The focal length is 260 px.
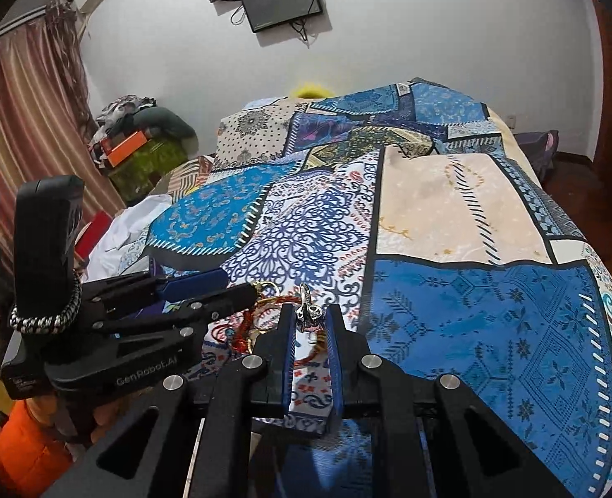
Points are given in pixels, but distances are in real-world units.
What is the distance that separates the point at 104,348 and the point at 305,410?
0.102 m

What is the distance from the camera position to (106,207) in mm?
1437

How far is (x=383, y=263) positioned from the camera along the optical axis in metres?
0.176

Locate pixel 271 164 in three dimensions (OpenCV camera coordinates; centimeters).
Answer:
(-7.0, -17.0, 49.3)

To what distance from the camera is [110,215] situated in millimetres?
1477

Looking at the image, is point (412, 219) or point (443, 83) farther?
point (443, 83)

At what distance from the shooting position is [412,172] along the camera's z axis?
0.268 meters

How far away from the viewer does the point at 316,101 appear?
0.688 metres

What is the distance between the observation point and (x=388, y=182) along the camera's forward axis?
25.7cm

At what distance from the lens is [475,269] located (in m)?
0.160

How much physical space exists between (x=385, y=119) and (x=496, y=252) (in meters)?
0.534

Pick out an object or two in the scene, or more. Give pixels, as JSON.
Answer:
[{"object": "silver ring", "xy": [307, 307]}]

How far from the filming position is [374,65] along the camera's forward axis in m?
1.087

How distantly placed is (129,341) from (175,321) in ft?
0.097

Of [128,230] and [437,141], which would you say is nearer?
[437,141]

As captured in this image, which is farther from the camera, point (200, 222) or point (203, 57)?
point (203, 57)

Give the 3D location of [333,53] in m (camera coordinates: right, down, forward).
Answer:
(0.149, -1.059, 1.083)

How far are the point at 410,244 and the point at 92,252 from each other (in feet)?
3.575
